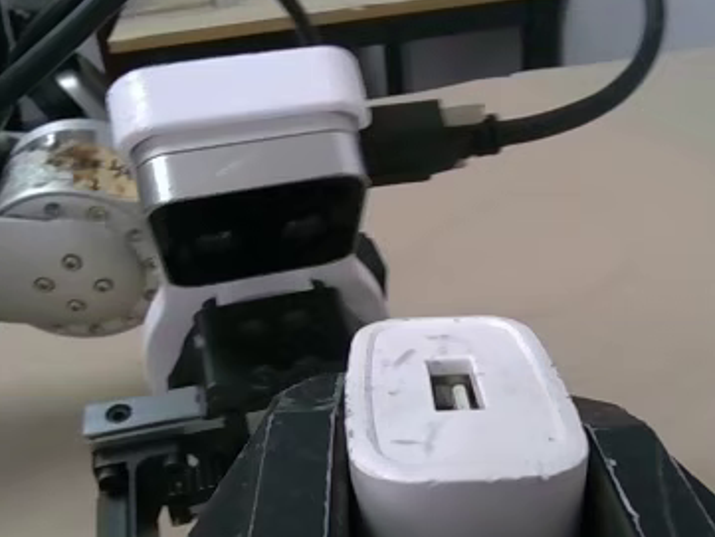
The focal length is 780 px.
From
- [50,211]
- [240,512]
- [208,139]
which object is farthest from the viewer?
[50,211]

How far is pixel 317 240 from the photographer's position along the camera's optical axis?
18.5 centimetres

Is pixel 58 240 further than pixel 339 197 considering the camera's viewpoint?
Yes

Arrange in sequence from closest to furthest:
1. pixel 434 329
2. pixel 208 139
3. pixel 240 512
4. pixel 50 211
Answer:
pixel 240 512
pixel 434 329
pixel 208 139
pixel 50 211

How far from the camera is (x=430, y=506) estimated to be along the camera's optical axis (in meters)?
0.067

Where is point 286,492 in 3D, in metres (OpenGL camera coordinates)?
(-0.006, -0.020, -0.068)

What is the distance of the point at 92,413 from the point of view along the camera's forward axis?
0.179m

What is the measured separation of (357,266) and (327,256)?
17mm

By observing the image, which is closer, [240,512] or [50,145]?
[240,512]

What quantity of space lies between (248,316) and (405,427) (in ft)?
0.410

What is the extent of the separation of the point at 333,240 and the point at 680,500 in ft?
0.421

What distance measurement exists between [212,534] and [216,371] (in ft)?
0.393

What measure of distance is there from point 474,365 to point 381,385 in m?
0.010

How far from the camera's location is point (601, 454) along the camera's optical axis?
0.072 meters

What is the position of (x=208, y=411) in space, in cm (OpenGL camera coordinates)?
(-3.4, -3.2, -17.8)

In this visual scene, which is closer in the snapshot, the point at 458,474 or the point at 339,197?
the point at 458,474

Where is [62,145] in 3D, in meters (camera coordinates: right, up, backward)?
(-0.096, 0.040, -0.263)

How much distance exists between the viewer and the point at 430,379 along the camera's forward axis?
83 mm

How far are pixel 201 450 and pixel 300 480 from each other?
116 mm

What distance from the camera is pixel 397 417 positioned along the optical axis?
0.075 metres

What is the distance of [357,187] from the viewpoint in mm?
166

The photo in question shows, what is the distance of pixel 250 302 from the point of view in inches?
7.79

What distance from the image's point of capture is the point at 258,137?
0.509 feet
